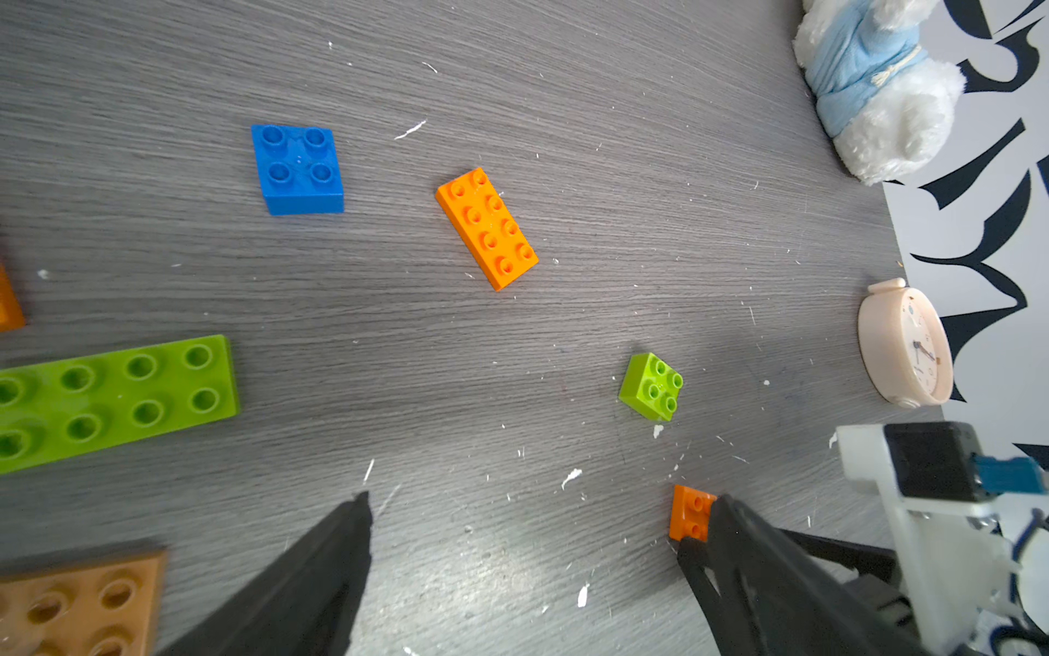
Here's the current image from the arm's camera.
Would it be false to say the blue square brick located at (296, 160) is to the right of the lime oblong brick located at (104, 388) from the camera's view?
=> no
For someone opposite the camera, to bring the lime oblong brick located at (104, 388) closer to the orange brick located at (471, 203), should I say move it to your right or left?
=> left
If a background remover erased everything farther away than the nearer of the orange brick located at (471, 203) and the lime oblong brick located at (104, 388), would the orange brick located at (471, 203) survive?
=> no
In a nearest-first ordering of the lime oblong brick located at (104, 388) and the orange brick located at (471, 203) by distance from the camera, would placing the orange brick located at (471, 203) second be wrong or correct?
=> correct
